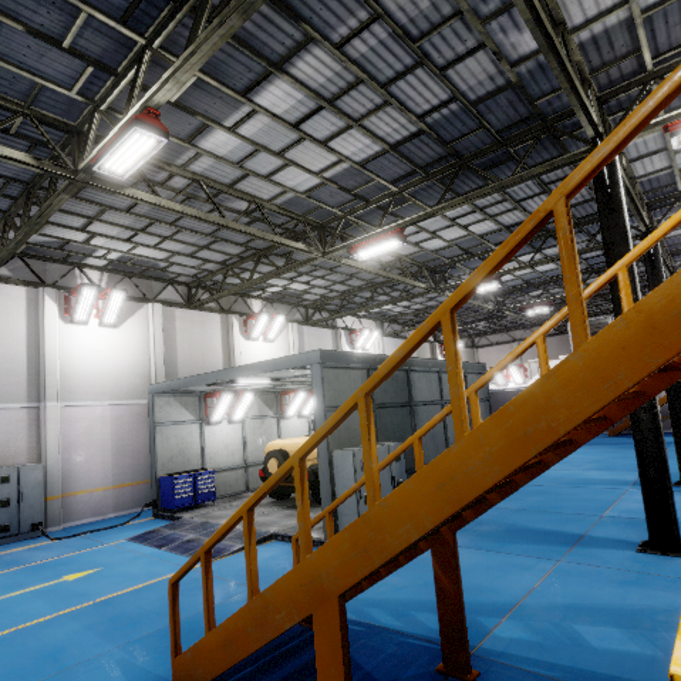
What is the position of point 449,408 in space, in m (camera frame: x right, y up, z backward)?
(1.23, -0.80, -5.37)

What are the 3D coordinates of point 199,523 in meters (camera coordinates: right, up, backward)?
(-4.11, -5.32, -12.50)

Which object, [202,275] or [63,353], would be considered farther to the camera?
[202,275]

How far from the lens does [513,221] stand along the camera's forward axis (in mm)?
16754

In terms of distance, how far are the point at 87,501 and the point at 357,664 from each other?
42.3 feet

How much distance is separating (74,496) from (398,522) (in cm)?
1493

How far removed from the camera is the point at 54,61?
7414 mm

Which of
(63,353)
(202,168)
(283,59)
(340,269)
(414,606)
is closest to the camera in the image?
(414,606)

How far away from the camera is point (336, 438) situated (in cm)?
1057

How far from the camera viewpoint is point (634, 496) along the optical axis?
45.2 ft

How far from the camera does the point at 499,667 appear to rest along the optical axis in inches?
204

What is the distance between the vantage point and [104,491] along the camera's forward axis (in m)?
15.0

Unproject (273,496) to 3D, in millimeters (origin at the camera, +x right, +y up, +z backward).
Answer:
(-2338, -5360, -15068)

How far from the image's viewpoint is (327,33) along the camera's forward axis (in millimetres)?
7761

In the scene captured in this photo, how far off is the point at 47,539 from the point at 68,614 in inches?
268

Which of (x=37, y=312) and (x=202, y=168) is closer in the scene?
(x=202, y=168)

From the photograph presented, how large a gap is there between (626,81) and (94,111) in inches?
413

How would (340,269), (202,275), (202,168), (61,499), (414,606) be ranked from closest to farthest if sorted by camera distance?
(414,606), (202,168), (61,499), (202,275), (340,269)

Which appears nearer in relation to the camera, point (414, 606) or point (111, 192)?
point (414, 606)

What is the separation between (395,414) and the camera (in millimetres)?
12782

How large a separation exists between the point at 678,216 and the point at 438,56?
6.01m

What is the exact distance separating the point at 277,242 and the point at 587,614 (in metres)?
10.7

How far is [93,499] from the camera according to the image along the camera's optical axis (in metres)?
14.7
